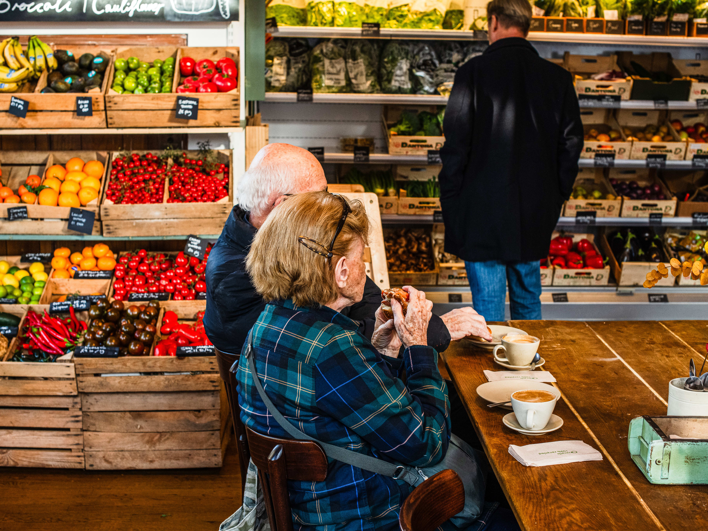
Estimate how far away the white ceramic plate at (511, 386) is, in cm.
159.4
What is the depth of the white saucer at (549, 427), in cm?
140.9
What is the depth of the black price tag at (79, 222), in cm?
318.4
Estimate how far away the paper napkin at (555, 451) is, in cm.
130.5
